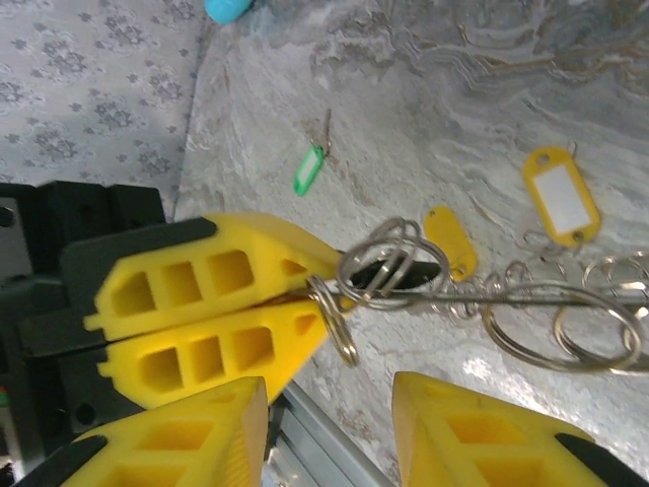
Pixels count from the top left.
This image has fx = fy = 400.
Prompt: how far the spot at pixel (x=567, y=68) from the spot at pixel (x=115, y=347)
In inches, please. Roughly is fine.
Response: approx. 9 inches

Prompt: how far the spot at pixel (x=315, y=468) from the spot at pixel (x=215, y=227)
In inches, please. Roughly is fine.
Response: approx. 11 inches

Prompt: how far the spot at pixel (x=191, y=431) from the spot at pixel (x=635, y=249)
In inches, please. Roughly is fine.
Response: approx. 7 inches

Prompt: How much distance separates the camera from the spot at pixel (x=315, y=468) (inches)? Roughly is fine.
Response: approx. 12 inches

Prompt: What is the distance between the camera and the spot at pixel (x=191, y=431) (inches)? Roughly is fine.
Response: approx. 3 inches

Prompt: Let me know the depth of the spot at pixel (x=567, y=68). In inches, please. Roughly is fine.
Response: approx. 7 inches

